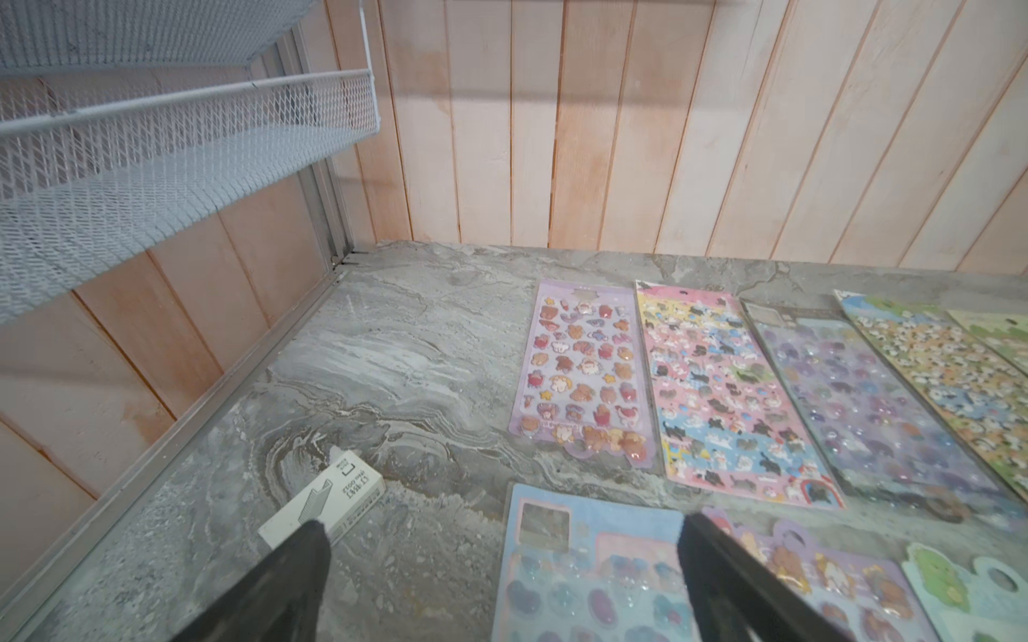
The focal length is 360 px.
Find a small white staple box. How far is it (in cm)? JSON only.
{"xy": [344, 491], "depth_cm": 19.7}
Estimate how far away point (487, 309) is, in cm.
35.2
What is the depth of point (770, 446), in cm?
22.8
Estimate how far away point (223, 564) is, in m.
0.18
